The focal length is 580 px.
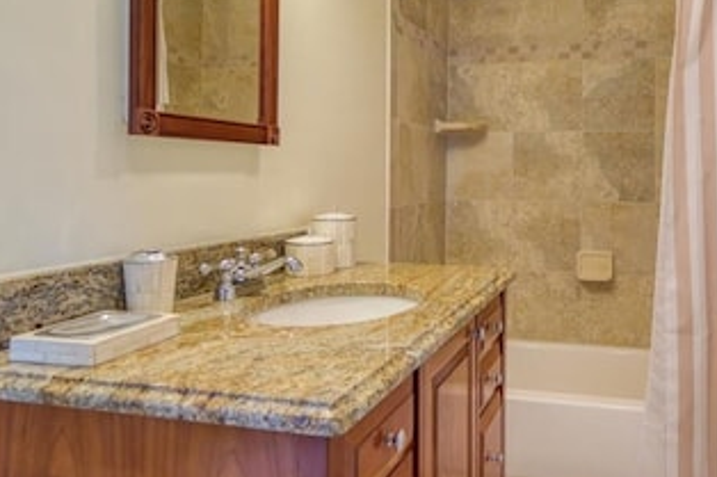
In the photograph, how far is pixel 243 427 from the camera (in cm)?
79

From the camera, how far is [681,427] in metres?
1.80

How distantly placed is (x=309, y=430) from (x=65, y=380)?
0.35 m

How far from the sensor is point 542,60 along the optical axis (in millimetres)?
2594

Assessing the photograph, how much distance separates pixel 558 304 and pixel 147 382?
2.22 m

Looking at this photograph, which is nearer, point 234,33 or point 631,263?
point 234,33

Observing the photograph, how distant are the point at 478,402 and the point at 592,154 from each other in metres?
1.64

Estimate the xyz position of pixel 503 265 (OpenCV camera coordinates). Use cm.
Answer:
(73, 13, 277)

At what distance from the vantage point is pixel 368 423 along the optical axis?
0.85m

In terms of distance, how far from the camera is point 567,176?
103 inches

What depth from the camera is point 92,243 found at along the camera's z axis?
115 centimetres

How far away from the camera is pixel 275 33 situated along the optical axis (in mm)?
1515

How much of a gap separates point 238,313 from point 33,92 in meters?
0.50

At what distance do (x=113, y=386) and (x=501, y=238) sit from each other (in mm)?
2189

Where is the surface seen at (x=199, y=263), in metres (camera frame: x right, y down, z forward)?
(-0.31, 0.04, 1.34)

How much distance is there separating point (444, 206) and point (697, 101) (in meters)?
1.37

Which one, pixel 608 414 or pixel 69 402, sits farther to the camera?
pixel 608 414

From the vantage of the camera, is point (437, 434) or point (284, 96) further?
point (284, 96)

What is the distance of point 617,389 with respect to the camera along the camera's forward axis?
256cm

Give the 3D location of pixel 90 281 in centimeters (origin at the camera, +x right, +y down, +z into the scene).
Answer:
(-43, 6, 112)

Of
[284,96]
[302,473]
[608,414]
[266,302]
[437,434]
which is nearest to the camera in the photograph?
[302,473]

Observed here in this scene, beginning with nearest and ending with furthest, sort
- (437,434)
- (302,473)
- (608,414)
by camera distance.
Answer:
(302,473) < (437,434) < (608,414)

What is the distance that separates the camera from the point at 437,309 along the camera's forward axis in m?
1.13
